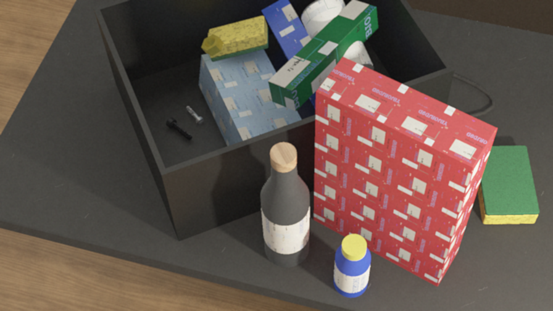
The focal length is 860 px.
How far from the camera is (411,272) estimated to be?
1.135 meters

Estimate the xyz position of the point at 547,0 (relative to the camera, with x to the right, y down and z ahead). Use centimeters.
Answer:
(49.5, -28.2, 156.3)

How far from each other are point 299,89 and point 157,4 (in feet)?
0.836

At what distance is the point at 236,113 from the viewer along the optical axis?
1.187 meters

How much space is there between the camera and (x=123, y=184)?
1226mm

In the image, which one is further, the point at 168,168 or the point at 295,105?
the point at 295,105

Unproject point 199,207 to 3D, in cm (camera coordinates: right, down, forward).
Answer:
(-10.2, 6.8, 112.3)

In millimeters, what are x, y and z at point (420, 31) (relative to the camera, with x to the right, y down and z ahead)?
(193, -167, 1149)

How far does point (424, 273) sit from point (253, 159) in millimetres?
269

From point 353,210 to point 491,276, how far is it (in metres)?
0.207

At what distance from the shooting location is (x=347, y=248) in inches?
41.04

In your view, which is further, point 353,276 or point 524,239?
point 524,239

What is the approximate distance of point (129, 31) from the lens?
1.241 metres

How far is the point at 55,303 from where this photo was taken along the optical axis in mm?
1784

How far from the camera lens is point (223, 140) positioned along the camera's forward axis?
1260 millimetres

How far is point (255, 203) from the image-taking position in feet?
3.853

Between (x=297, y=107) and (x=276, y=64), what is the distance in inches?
8.40

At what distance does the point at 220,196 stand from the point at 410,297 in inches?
11.10

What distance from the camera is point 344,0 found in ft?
4.519

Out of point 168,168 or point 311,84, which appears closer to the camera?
point 168,168

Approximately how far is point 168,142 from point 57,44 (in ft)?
0.906
